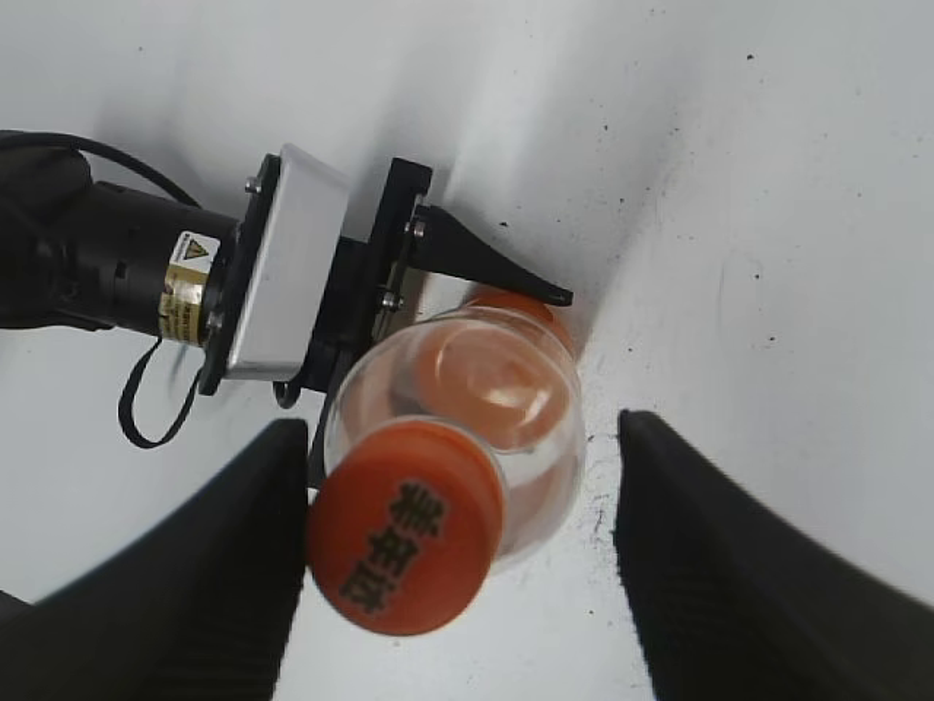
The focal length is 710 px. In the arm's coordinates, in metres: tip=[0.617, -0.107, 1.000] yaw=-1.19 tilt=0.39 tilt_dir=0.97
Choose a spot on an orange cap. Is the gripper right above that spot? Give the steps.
Orange cap: at (406, 517)
Spot straight below the gripper: (463, 473)
Error right in the picture ≈ -0.006 m
Error up in the picture ≈ -0.001 m
Picture right, in the arm's axes = (cos(yaw), sin(yaw)) = (cos(-1.19), sin(-1.19)) = (0.372, -0.928)
Picture up, in the arm's axes = (-sin(yaw), cos(yaw)) = (0.928, 0.372)
Move = error right * picture right + error up * picture up = -0.006 * (0.372, -0.928) + (-0.001) * (0.928, 0.372) = (-0.003, 0.005) m
New position = tip + move = (0.617, -0.107) + (-0.003, 0.005) = (0.614, -0.102) m
Distance to move = sqrt((-0.003)^2 + 0.005^2) = 0.006 m
Lined up (within 0.02 m)? 0.006 < 0.02, so yes
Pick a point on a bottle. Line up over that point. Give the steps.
Bottle: at (456, 444)
Spot straight below the gripper: (463, 473)
Error right in the picture ≈ -0.001 m
Error up in the picture ≈ 0.007 m
Picture right, in the arm's axes = (cos(yaw), sin(yaw)) = (cos(-1.19), sin(-1.19)) = (0.372, -0.928)
Picture up, in the arm's axes = (-sin(yaw), cos(yaw)) = (0.928, 0.372)
Move = error right * picture right + error up * picture up = -0.001 * (0.372, -0.928) + 0.007 * (0.928, 0.372) = (0.006, 0.004) m
New position = tip + move = (0.617, -0.107) + (0.006, 0.004) = (0.623, -0.103) m
Distance to move = sqrt(0.006^2 + 0.004^2) = 0.007 m
Lined up already (within 0.02 m)? 0.007 < 0.02, so yes
